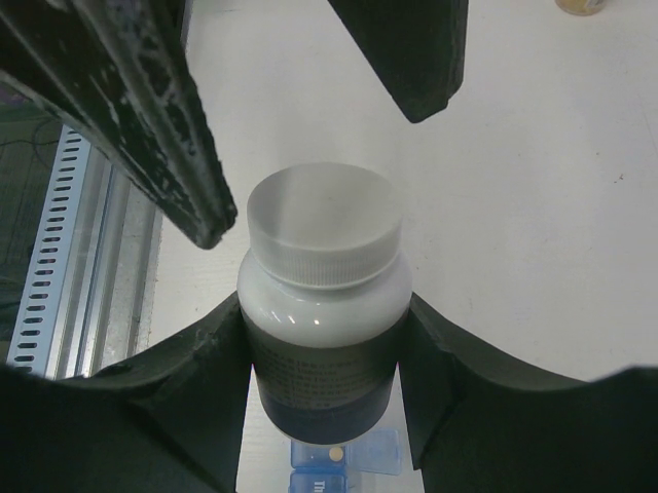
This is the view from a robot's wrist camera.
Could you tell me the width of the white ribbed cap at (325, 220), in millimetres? 36 millimeters
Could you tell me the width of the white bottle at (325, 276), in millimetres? 46 millimeters
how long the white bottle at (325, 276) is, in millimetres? 89 millimeters
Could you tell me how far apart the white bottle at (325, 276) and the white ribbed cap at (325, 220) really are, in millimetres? 14 millimeters
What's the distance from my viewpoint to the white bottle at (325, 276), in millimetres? 92 millimeters
